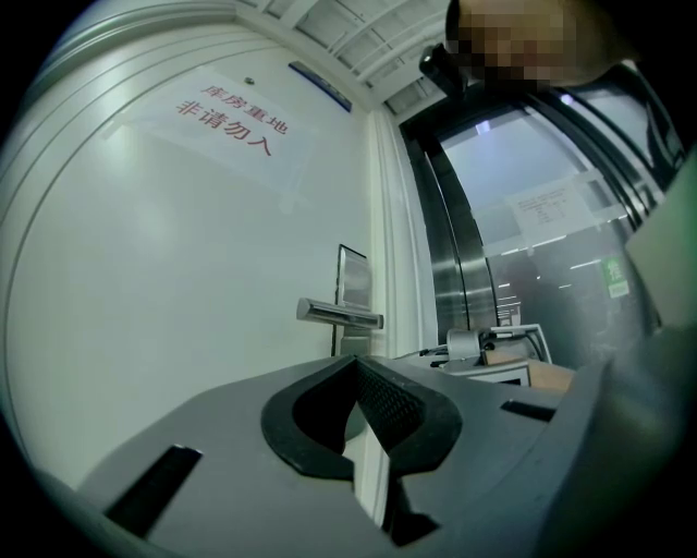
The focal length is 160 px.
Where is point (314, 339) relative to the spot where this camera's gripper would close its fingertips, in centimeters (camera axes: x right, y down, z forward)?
(-5.6, 2.9, 10.0)

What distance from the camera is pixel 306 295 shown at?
0.216m

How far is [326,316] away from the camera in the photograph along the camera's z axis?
6.14 inches

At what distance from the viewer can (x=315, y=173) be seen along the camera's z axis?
27.4 cm

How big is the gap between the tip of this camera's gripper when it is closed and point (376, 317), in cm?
10.3

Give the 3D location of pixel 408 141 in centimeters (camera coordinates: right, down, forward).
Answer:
(38.1, -88.9, 85.0)

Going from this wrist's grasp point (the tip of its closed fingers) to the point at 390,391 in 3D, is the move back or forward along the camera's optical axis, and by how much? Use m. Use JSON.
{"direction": "back", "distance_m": 0.039}

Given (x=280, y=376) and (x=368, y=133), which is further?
(x=368, y=133)

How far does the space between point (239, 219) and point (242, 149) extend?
12.0 centimetres

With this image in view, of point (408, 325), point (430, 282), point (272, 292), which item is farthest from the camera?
point (430, 282)

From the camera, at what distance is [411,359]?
0.172m

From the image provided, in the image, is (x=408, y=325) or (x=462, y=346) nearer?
(x=462, y=346)

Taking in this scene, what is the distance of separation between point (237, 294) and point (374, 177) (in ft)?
1.453

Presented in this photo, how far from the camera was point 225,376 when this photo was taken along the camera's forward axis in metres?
0.127

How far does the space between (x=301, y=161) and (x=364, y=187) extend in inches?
7.09

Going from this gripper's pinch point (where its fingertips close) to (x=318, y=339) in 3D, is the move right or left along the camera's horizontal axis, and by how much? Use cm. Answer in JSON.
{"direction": "left", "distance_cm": 5.1}

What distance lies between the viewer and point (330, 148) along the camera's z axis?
324mm

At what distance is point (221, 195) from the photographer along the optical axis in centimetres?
15.5

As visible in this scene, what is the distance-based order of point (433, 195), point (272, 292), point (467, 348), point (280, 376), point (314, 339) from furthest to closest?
1. point (433, 195)
2. point (314, 339)
3. point (272, 292)
4. point (467, 348)
5. point (280, 376)

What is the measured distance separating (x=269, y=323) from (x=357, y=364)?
0.123 m

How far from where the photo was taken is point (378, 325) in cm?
21.2

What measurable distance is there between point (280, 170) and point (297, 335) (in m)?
0.247

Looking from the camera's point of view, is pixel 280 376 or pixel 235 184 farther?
pixel 235 184

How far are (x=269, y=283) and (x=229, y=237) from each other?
72 mm

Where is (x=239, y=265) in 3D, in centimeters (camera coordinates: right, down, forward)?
(-12.3, -1.4, 16.2)

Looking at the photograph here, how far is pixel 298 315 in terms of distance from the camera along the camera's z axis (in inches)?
5.70

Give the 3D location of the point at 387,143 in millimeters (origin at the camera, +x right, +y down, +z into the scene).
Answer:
(140, -511, 512)
